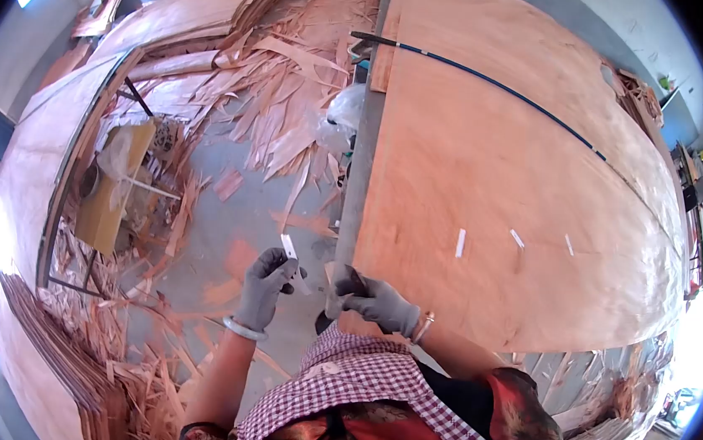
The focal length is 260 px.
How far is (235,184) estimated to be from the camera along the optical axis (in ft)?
4.53

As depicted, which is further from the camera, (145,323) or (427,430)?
(145,323)

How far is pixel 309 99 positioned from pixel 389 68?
1.04m

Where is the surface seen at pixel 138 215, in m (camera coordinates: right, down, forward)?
(-0.996, -0.036, 0.911)

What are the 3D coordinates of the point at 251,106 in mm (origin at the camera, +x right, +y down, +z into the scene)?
(-652, -764, 1519)

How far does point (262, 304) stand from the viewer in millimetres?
334

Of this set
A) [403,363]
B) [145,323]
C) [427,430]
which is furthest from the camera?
[145,323]

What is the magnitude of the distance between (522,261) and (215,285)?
136.8 centimetres

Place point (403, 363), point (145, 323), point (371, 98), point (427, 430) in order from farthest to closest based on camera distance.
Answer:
point (145, 323) > point (371, 98) > point (403, 363) > point (427, 430)

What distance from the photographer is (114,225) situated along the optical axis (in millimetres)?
735

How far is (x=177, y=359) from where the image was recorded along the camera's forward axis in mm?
1081

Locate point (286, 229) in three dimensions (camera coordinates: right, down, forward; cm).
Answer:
(-34.3, 4.7, 134.0)

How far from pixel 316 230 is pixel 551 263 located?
3.508 ft

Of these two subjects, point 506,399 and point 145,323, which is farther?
point 145,323

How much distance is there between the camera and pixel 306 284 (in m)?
1.25

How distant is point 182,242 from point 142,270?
380 mm

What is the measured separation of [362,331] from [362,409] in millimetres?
274

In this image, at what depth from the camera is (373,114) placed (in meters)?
0.60

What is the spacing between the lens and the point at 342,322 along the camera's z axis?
48.5cm

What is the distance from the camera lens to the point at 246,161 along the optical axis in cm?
143.1

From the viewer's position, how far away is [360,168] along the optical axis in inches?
21.96

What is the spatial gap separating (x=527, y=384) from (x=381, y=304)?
25.7 cm

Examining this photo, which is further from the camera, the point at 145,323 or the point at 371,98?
the point at 145,323
